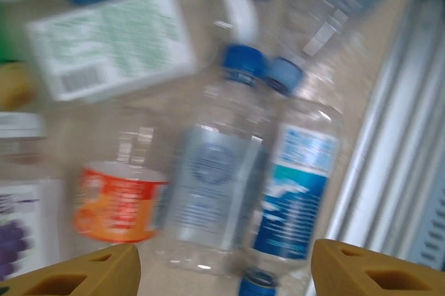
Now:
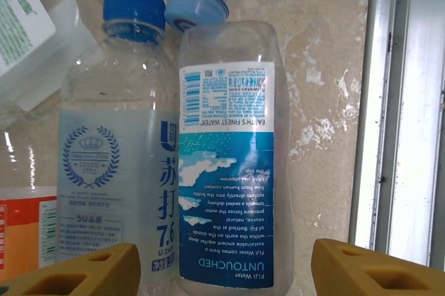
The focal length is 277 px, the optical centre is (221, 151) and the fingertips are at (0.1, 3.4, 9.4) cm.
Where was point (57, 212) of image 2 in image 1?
[174, 196]
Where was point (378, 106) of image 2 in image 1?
[360, 161]
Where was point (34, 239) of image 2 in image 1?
[148, 210]
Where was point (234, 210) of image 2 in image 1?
[299, 216]
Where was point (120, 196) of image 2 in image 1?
[228, 194]
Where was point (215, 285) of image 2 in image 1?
[273, 255]
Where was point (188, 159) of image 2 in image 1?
[277, 181]
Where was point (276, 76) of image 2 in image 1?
[338, 146]
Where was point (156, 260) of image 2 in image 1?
[238, 236]
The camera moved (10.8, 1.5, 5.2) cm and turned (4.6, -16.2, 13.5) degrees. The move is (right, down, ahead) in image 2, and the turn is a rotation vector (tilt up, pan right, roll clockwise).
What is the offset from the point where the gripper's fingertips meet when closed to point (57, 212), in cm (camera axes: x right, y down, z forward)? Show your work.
In image 1: (174, 196)
Lens distortion: small
With the camera's turn undone = (174, 196) rotated by (-4.6, 16.2, -13.5) degrees = (267, 220)
Disparity in x = 267 − 57 = 210 px
Pixels from centre = 267 − 221 = 46 px
Depth = (focal length × move right − pixels from centre × move ahead) / disparity = (277 × 10.8 − 46 × 5.2) / 210 = (2991.6 − 239.2) / 210 = 2752.4 / 210 = 13.1 cm
Right of the camera = (x − centre x) × depth / focal length = (57 − 221) × 13.1 / 277 = -7.8 cm
Down from the camera = (y − centre y) × depth / focal length = (212 − 151) × 13.1 / 277 = 2.9 cm
From the fingertips = (right, down, depth) − fingertips = (-7.8, 2.9, 13.1) − (0.1, 3.4, 9.4) = (-7.9, -0.5, 3.7) cm
Between the fingers? no
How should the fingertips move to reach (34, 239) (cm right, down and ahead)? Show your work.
In image 1: (148, 210)
Lens distortion: small
With the camera's turn undone = (148, 210) rotated by (-4.6, 16.2, -13.5) degrees = (245, 238)
Disparity in x = 245 − 34 = 211 px
Pixels from centre = 245 − 221 = 24 px
Depth = (focal length × move right − pixels from centre × move ahead) / disparity = (277 × 10.8 − 24 × 5.2) / 211 = (2991.6 − 124.8) / 211 = 2866.8 / 211 = 13.6 cm
Right of the camera = (x − centre x) × depth / focal length = (34 − 221) × 13.6 / 277 = -9.2 cm
Down from the camera = (y − centre y) × depth / focal length = (239 − 151) × 13.6 / 277 = 4.3 cm
From the fingertips = (right, down, depth) − fingertips = (-9.2, 4.3, 13.6) − (0.1, 3.4, 9.4) = (-9.3, 0.9, 4.2) cm
Between the fingers? no
